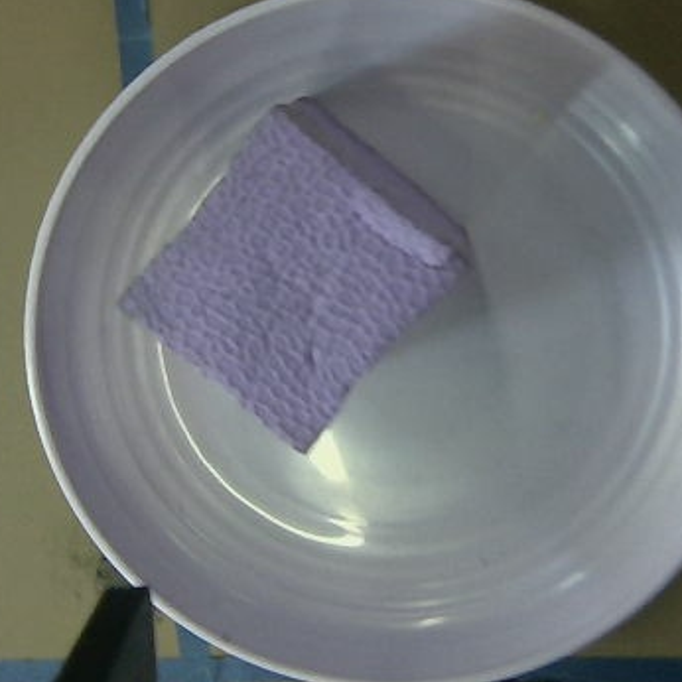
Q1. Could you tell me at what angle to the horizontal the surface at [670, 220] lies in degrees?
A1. 40

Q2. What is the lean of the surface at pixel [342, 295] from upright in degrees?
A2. 83

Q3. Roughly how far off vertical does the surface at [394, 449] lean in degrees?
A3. 89

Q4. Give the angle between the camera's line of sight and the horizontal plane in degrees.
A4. 73

